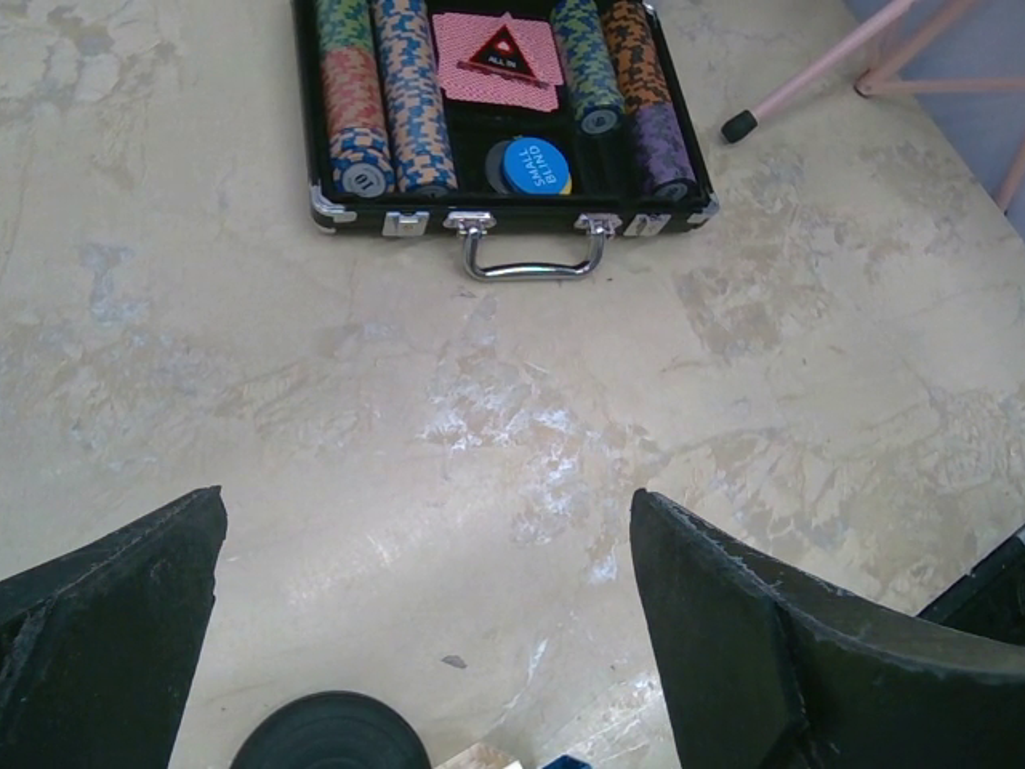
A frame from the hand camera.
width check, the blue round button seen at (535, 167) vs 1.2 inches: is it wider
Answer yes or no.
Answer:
yes
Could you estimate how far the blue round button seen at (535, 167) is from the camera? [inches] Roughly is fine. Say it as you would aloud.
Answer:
twenty inches
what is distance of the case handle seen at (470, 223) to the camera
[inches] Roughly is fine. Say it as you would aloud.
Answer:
eighteen inches
